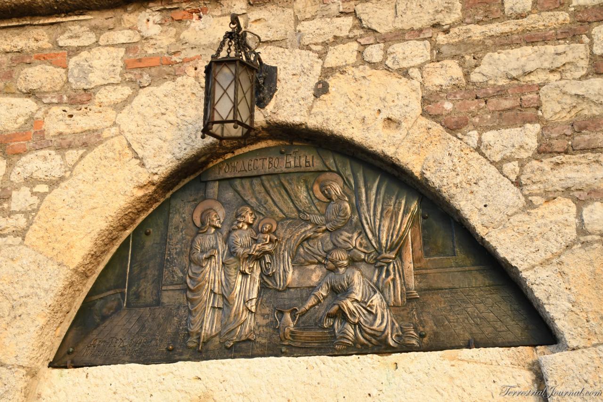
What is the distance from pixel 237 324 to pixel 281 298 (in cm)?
26

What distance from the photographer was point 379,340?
311cm

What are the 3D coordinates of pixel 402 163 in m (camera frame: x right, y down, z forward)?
(0.51, -0.19, 3.28)

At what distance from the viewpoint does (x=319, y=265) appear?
334cm

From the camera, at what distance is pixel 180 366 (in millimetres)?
3236

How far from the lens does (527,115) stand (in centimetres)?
319

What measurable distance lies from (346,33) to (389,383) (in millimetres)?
1841

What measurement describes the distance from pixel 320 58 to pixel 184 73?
780 millimetres

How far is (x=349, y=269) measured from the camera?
129 inches

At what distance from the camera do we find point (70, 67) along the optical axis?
3832 millimetres

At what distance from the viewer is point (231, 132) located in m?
3.26

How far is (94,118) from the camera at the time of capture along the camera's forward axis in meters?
3.70

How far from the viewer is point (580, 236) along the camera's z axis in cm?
293

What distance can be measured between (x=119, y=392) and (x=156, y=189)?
108cm

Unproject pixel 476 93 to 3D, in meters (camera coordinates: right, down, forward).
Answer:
(0.88, -0.54, 3.29)

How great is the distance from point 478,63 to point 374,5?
67cm

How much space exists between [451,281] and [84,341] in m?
1.94

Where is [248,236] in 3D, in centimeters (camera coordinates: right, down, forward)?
(-28, 19, 346)
